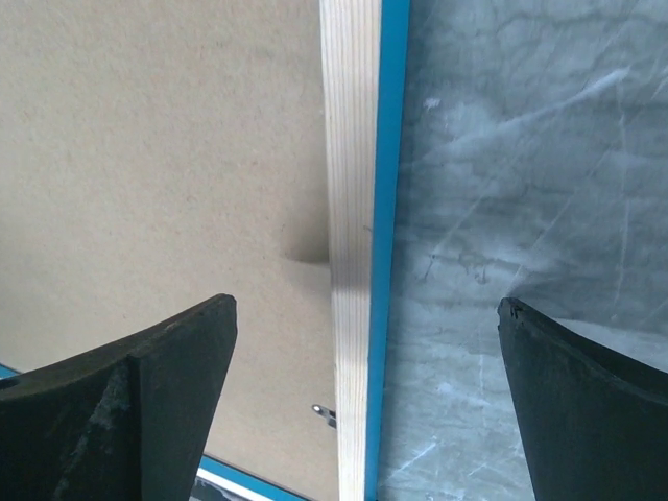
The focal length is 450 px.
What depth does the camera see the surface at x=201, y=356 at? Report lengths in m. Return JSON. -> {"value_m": 0.13}
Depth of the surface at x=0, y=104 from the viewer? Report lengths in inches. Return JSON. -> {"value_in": 8}
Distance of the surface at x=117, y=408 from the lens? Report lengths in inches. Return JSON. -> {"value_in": 3}
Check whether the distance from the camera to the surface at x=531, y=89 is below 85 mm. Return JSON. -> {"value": false}
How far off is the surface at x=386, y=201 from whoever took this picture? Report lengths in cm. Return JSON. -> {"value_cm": 14}
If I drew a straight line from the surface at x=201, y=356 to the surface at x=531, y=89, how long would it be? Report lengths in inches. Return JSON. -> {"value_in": 4}
